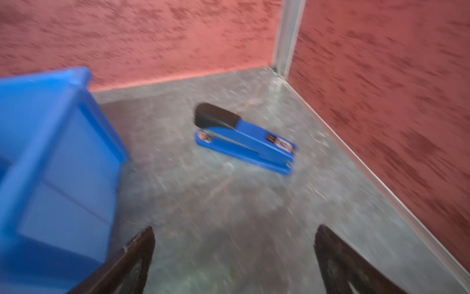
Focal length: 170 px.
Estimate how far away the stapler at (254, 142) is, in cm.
21.9
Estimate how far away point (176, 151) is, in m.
0.25
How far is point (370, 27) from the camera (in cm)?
24.7
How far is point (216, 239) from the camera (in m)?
0.18
